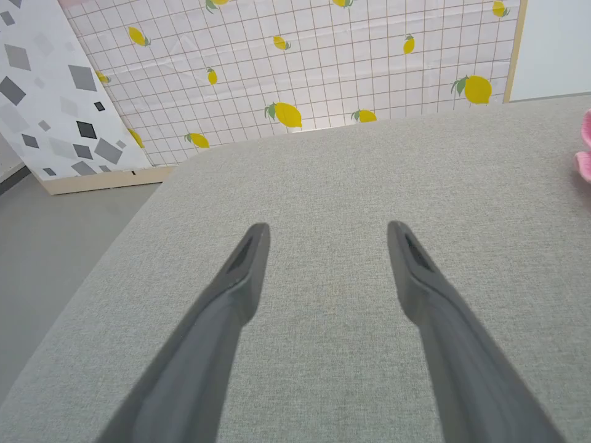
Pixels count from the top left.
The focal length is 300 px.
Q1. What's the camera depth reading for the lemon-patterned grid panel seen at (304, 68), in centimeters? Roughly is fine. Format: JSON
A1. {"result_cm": 88}

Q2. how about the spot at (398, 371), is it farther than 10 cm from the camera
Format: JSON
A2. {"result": true}

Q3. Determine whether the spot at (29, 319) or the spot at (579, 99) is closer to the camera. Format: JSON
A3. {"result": "spot at (579, 99)"}

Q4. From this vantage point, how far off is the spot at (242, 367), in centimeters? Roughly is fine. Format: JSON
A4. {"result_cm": 22}

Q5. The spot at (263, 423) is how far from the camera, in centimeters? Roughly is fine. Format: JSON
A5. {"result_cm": 19}

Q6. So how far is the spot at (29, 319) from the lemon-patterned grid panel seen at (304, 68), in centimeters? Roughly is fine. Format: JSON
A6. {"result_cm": 105}

